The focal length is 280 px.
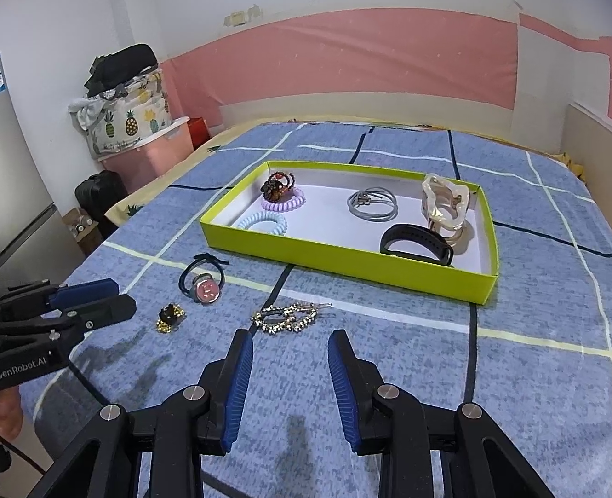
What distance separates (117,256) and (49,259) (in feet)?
3.025

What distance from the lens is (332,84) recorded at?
1.321 meters

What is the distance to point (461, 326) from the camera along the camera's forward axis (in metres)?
0.185

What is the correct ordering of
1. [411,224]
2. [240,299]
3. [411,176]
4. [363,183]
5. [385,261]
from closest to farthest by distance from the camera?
[385,261], [240,299], [411,224], [411,176], [363,183]

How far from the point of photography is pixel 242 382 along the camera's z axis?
9.1 centimetres

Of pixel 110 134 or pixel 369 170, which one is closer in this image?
pixel 369 170

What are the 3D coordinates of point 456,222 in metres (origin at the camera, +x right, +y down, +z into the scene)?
(0.135, -0.025, 0.228)

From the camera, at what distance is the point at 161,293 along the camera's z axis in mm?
246

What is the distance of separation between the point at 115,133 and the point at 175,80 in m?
0.804

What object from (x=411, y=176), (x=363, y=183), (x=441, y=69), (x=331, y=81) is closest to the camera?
(x=411, y=176)

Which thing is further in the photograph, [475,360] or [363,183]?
[363,183]

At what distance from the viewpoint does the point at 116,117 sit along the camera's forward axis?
41.48 inches

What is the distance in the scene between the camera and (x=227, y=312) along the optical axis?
0.725 feet

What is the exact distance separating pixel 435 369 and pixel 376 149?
0.370 m

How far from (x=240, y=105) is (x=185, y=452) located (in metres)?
1.871

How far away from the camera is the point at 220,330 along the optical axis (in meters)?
0.207

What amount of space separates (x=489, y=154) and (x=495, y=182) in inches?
4.33

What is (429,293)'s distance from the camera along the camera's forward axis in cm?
21.2

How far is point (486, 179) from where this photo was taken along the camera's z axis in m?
0.353

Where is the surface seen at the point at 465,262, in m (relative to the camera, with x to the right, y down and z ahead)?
(0.148, 0.010, 0.232)

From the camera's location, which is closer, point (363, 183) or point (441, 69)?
point (363, 183)

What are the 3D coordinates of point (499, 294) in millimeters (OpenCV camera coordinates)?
(168, 36, 200)

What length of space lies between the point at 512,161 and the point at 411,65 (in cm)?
102.3
